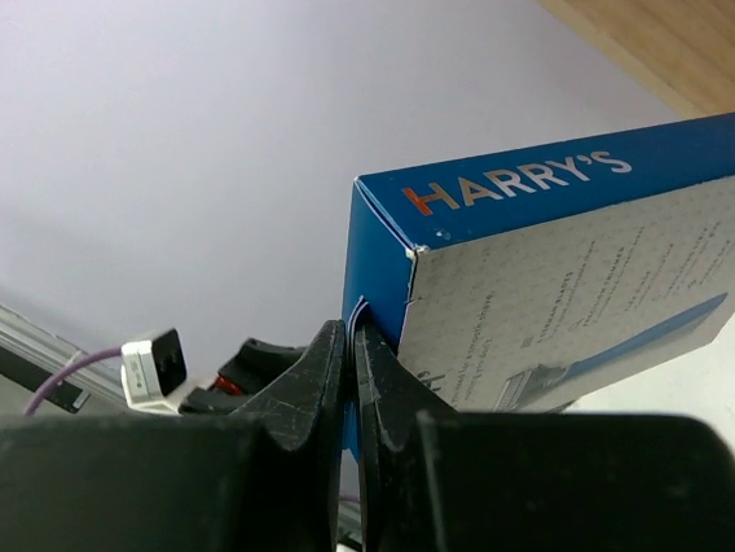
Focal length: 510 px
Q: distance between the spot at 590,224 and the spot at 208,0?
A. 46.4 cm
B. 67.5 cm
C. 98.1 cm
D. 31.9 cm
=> A
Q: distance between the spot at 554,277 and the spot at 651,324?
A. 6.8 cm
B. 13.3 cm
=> A
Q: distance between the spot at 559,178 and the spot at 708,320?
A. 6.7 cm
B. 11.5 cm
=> B
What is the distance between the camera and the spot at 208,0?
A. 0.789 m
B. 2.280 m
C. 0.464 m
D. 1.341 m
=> C
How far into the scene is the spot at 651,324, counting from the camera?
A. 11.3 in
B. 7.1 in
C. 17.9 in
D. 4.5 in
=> B
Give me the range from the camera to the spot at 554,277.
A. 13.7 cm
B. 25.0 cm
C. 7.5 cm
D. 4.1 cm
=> A
